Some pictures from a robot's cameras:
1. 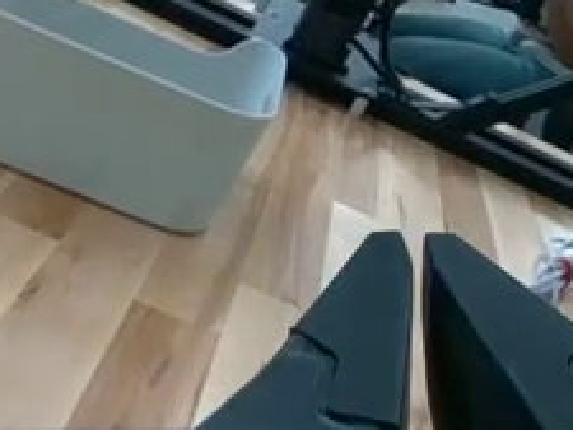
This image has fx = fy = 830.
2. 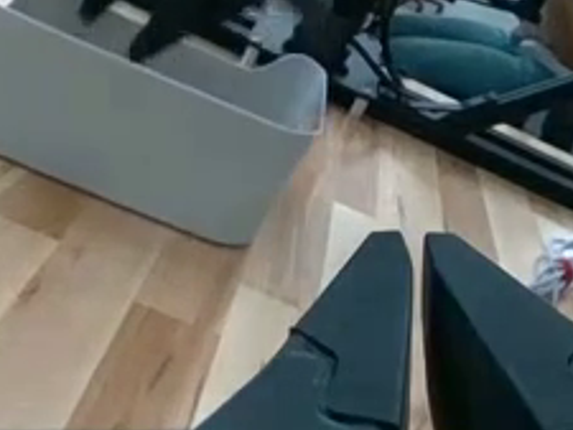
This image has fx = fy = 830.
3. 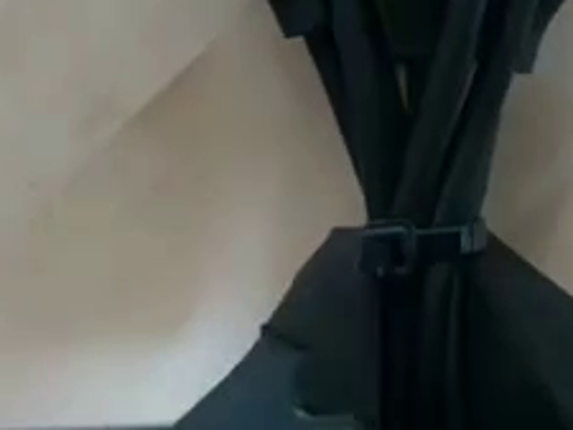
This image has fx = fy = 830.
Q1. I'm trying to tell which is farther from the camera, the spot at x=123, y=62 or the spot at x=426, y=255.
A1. the spot at x=123, y=62

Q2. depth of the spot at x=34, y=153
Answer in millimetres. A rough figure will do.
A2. 118 mm

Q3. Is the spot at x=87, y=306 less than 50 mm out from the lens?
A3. no

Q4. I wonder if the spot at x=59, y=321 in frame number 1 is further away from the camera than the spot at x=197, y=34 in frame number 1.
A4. no

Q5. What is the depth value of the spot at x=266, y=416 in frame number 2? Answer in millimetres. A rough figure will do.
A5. 63 mm

